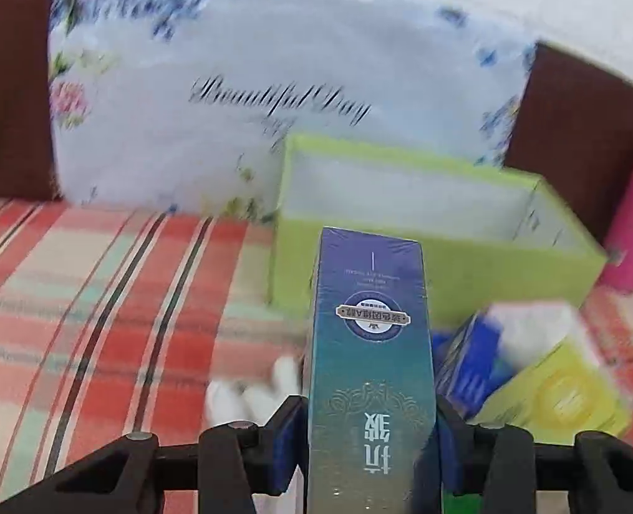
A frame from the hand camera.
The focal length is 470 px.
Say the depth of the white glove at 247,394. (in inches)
10.7 inches, roughly.

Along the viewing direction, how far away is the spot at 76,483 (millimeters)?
Maybe 75 millimeters.

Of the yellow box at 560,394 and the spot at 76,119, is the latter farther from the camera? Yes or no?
yes

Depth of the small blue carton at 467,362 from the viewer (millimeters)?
I'd estimate 196 millimeters.

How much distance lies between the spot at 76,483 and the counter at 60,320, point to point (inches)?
Around 11.4 inches, point to point.

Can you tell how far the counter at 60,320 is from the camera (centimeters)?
Approximately 32.2 centimeters.

